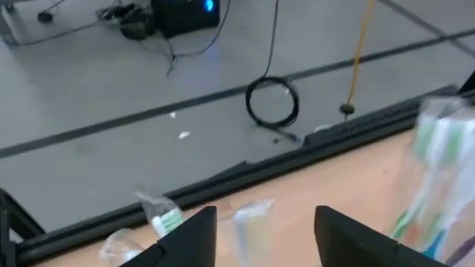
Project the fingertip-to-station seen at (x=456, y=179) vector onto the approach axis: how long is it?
around 0.067 m
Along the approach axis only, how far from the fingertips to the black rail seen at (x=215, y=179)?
around 0.220 m
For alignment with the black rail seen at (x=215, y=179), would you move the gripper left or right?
left
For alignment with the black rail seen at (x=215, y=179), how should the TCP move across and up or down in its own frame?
left 0.035 m / down 0.079 m
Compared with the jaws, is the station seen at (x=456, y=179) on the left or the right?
right
